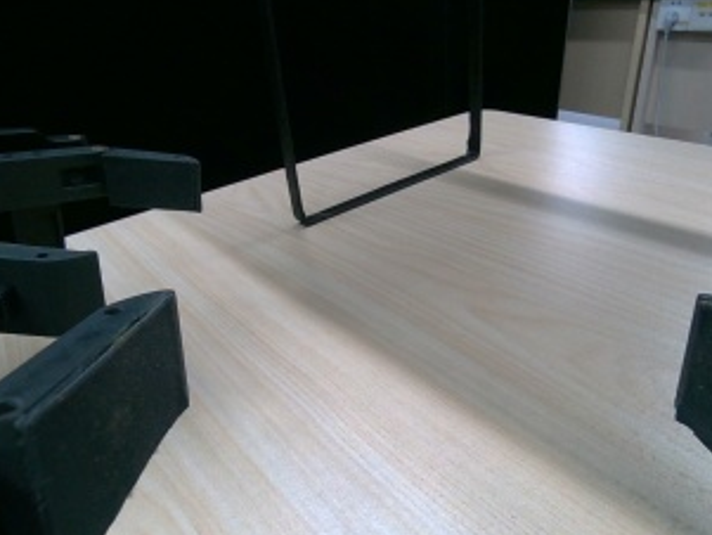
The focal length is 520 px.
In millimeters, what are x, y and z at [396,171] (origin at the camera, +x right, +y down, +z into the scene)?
(37, -87, 466)

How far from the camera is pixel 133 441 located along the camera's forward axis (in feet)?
0.247

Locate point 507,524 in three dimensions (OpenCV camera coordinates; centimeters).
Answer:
(4.9, 8.3, 16.3)

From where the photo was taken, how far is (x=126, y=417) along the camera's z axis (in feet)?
0.241

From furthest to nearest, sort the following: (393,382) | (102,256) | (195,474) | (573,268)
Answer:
1. (102,256)
2. (573,268)
3. (393,382)
4. (195,474)

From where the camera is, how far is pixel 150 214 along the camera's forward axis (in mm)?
422

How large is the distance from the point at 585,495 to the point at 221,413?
145 millimetres

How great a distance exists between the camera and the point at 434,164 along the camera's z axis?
474 millimetres

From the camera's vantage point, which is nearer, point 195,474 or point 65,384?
point 65,384

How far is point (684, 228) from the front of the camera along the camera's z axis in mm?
327

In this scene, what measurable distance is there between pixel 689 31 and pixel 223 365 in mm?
1678

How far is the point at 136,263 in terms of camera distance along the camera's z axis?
347mm

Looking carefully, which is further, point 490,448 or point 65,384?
point 490,448

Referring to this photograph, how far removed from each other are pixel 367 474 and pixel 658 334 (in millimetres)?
156

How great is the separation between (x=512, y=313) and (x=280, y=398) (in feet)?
0.410

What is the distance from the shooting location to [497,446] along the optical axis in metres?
0.191

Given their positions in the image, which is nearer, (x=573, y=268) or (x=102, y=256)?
(x=573, y=268)

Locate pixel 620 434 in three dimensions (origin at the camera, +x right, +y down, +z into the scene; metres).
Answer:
(0.101, 0.063, 0.190)

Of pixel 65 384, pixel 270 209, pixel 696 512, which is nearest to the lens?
pixel 65 384

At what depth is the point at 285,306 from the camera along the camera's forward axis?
0.289 metres

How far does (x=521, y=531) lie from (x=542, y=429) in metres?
0.045

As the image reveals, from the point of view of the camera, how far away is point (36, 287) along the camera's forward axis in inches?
5.32

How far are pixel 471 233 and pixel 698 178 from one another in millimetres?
209
